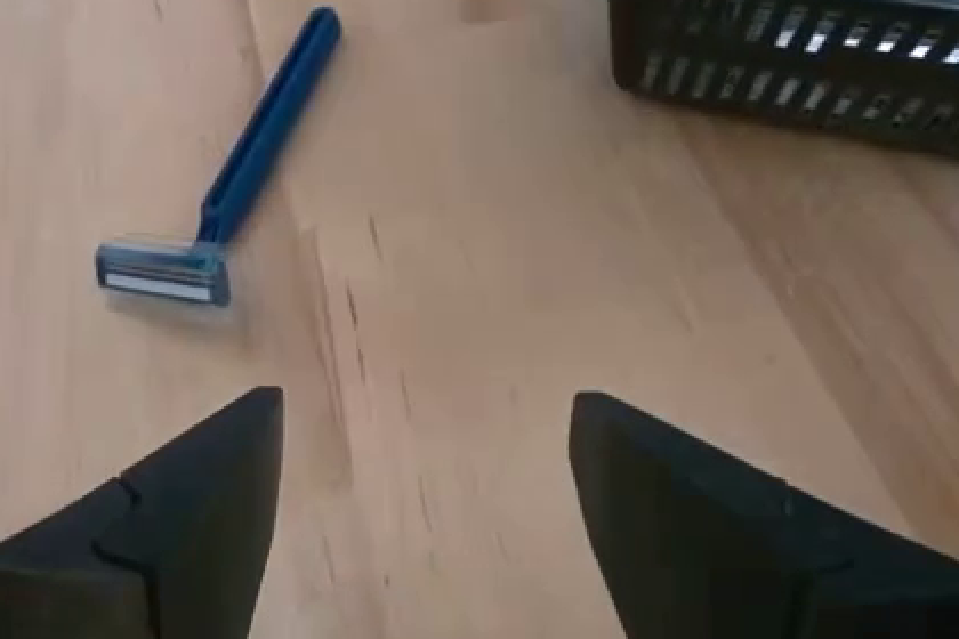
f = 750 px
[request] In image terms, is the needed movement of the black bin seen at (919, 69) to the left or to the right to align it with the gripper? Return JSON.
[reply] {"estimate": "left"}
[request] To head to the blue razor seen at (142, 265), should the black bin seen at (919, 69) move down or up in the image? Return JSON.
[reply] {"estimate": "down"}
[request] Going by the photo, to move the blue razor seen at (142, 265) to where the black bin seen at (919, 69) is, would you go right or left? Return JSON.
[reply] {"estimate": "right"}
